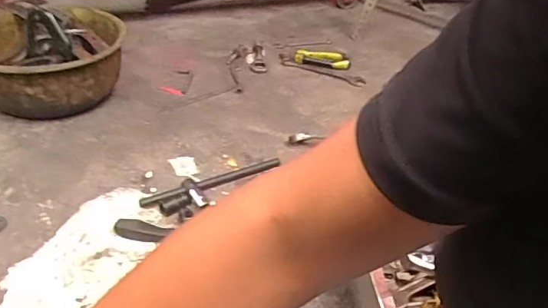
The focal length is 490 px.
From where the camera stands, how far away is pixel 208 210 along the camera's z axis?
288mm

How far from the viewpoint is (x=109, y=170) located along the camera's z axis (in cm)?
80.8

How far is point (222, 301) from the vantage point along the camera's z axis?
11.14 inches

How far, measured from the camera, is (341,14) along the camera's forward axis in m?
1.513

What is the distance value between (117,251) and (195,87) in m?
0.469

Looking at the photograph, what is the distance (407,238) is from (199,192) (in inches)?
21.56

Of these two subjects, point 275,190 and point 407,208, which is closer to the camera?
point 407,208

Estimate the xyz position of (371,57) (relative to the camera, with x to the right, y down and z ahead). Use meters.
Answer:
(0.249, -0.244, 1.239)

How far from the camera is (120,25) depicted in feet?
3.323

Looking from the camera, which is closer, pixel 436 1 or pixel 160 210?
pixel 160 210

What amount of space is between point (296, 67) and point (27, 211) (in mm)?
678

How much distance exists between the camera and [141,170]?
816 millimetres

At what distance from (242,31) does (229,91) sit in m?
0.344

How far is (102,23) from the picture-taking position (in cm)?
102.5

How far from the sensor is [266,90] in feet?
3.510

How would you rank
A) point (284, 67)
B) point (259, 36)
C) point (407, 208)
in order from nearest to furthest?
point (407, 208)
point (284, 67)
point (259, 36)

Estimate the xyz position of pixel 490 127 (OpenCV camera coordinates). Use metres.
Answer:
(0.086, -0.011, 0.194)

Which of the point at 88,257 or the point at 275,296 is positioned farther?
the point at 88,257

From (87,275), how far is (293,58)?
2.479 ft

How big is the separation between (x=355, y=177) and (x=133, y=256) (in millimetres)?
505

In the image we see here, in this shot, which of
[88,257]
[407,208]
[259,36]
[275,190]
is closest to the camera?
[407,208]

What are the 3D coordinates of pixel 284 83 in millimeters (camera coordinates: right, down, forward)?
(23, -159, 1101)

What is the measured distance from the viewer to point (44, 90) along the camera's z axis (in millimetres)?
844
